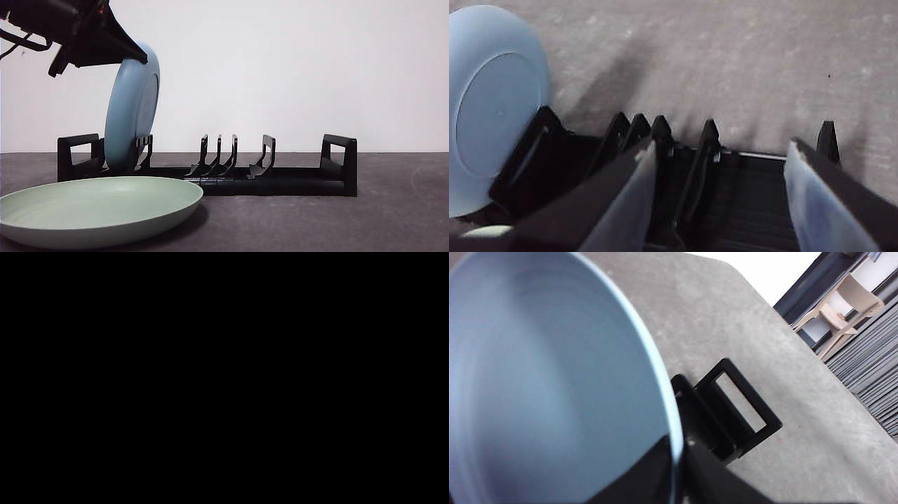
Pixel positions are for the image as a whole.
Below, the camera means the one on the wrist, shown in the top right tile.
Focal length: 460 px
Input: The rack at x=741, y=219 — how far ahead of the fingertips along the approach axis?
Output: Still 8.9 inches.
Input: For the rack at x=741, y=219, what's the left/right correction for the gripper?
Output: Around 0.7 inches right.
